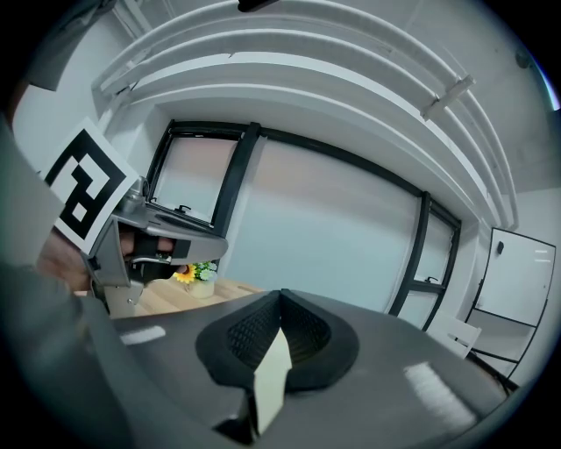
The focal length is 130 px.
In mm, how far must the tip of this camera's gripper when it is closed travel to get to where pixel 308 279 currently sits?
963

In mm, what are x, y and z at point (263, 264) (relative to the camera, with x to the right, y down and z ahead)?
(-131, 304, 964)

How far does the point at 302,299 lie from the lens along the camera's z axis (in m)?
0.087

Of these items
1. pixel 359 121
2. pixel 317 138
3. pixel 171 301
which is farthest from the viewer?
pixel 317 138

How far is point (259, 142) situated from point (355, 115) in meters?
0.702

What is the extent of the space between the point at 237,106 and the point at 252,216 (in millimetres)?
782

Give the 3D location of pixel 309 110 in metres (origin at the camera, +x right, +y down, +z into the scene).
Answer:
(0.167, -0.657, 0.610)

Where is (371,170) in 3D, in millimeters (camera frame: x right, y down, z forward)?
(741, -440, 913)

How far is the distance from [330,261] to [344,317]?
3.266 ft

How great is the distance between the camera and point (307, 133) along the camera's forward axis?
83.7 cm

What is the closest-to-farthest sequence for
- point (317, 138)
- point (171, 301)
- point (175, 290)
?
1. point (171, 301)
2. point (175, 290)
3. point (317, 138)

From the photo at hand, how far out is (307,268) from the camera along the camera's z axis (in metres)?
0.964

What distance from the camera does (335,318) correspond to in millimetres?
60

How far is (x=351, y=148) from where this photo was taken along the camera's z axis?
0.836 metres

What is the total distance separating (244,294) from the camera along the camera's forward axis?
0.547 meters

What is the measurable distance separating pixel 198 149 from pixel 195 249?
1.211 meters

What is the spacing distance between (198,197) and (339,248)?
1.187 meters

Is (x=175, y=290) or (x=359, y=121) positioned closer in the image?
(x=175, y=290)

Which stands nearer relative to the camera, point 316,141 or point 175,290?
point 175,290

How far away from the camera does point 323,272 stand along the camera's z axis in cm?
96.4

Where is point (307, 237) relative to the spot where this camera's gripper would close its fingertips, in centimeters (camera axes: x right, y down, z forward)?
(20.3, 4.4, 85.5)

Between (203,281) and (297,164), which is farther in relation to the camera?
(297,164)

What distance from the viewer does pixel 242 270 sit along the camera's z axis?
964 mm

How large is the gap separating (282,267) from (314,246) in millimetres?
286

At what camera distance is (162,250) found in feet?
0.294

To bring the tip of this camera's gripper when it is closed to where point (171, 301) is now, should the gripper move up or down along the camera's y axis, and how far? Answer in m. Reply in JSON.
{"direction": "down", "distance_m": 0.206}

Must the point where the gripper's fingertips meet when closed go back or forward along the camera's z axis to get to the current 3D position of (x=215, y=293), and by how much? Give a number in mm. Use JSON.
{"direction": "forward", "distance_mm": 370}
